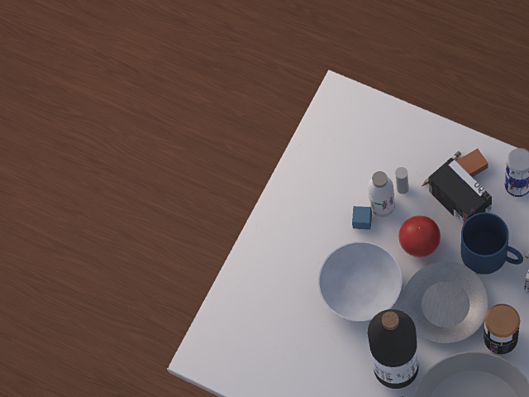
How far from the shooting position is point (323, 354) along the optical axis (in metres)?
3.156

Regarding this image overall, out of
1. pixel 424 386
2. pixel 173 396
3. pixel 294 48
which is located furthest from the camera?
pixel 294 48

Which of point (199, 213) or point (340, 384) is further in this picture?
point (199, 213)

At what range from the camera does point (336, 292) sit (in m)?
3.191

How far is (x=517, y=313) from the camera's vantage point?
302.2 centimetres

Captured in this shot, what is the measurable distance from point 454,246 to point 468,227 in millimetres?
75

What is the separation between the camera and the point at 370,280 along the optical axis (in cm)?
319.7

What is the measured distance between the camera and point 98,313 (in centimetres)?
408.1

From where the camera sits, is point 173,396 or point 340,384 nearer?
point 340,384

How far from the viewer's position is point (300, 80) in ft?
13.975

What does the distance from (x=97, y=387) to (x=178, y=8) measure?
3.514 feet

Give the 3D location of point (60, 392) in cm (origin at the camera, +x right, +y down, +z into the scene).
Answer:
(-50.9, 48.4, 401.5)

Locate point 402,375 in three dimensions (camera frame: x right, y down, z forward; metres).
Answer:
(0.260, 0.333, 3.030)

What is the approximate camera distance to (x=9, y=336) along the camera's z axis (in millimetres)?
4084

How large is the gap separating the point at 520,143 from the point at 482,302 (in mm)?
1065

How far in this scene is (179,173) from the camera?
4.199 meters

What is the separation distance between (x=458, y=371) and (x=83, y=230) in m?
1.381
